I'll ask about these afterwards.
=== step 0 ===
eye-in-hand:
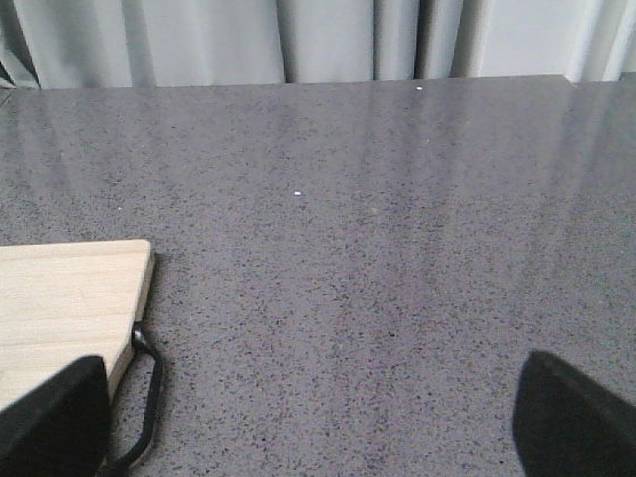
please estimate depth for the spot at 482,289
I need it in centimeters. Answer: 40.7
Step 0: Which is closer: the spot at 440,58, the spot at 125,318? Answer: spot at 125,318
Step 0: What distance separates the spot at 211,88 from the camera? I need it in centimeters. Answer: 68.3
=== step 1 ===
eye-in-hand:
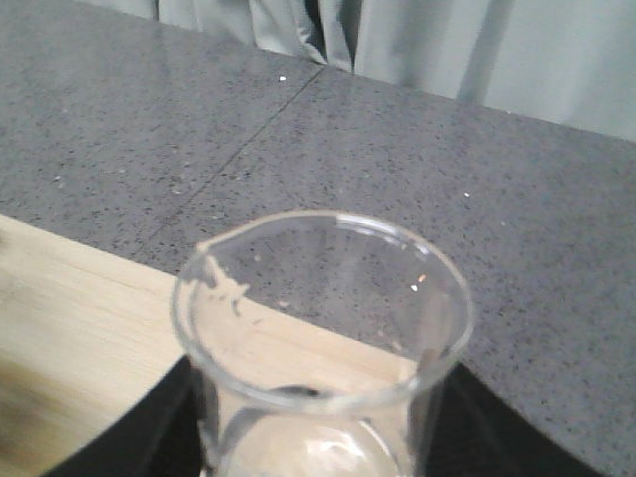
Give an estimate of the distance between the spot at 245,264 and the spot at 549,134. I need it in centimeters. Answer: 45.0
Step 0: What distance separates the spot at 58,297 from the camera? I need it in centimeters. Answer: 37.4
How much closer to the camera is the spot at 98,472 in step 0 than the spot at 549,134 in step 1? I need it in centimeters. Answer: 40.4
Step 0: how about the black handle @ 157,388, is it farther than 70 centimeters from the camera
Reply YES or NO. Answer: NO
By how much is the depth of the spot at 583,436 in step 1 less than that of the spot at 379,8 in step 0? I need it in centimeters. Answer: 38.4
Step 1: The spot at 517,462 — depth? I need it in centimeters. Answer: 7.5
